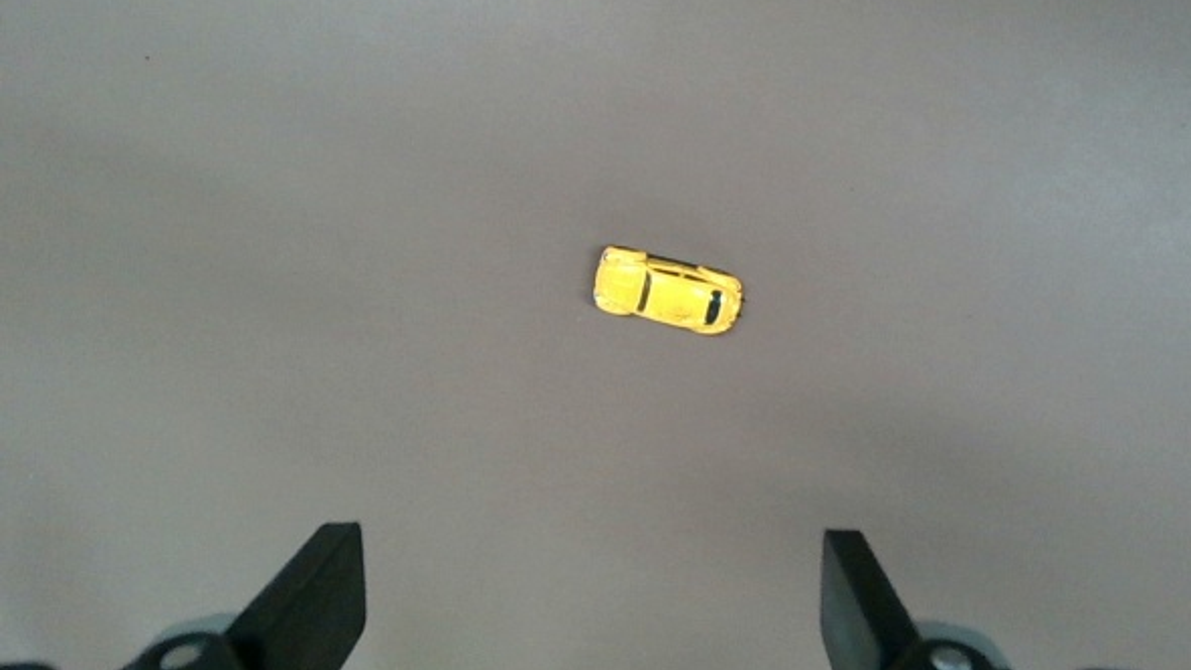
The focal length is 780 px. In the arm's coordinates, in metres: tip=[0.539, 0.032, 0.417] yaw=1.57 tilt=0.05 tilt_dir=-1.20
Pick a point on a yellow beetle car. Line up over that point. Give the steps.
Yellow beetle car: pixel (675, 293)
Going straight down, the gripper lands at: (654, 271)
Gap right in the image ≈ 0.014 m
Gap up in the image ≈ -0.014 m
Image right, in the arm's axes = (cos(yaw), sin(yaw)) = (cos(1.57), sin(1.57)) = (0.001, 1.000)
Image up, in the arm's axes = (-sin(yaw), cos(yaw)) = (-1.000, 0.001)
Move = gap right × image right + gap up × image up = 0.014 × (0.001, 1.000) + (-0.014) × (-1.000, 0.001) = (0.014, 0.014) m
New position = tip + move = (0.539, 0.032) + (0.014, 0.014) = (0.553, 0.046) m
Distance to move = √(0.014² + 0.014²) = 0.01980 m
Lined up before the move (within 0.02 m)? 0.01980 < 0.02, so yes
